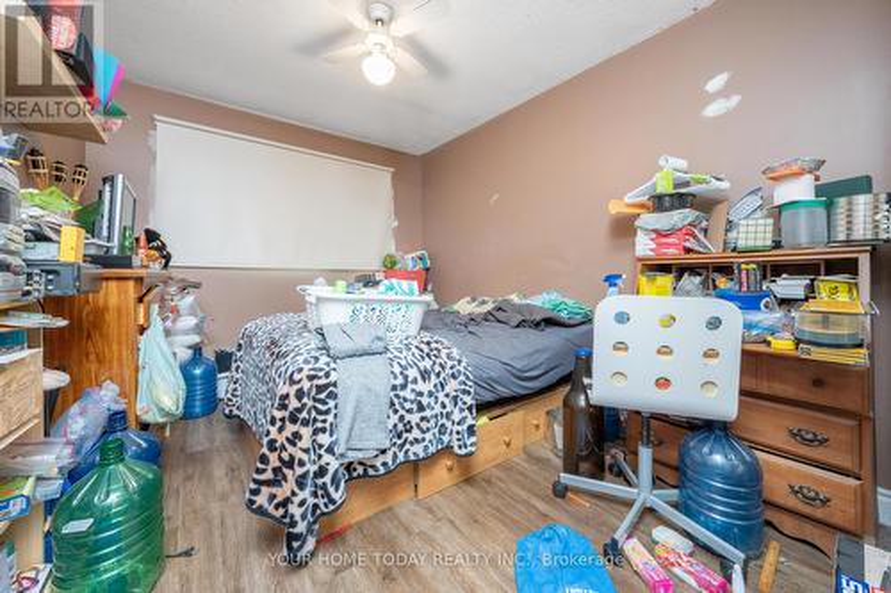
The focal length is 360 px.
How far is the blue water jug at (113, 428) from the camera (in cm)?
140.7
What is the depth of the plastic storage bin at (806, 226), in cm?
137.8
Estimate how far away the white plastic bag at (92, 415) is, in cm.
128.8
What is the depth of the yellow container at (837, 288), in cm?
127.8
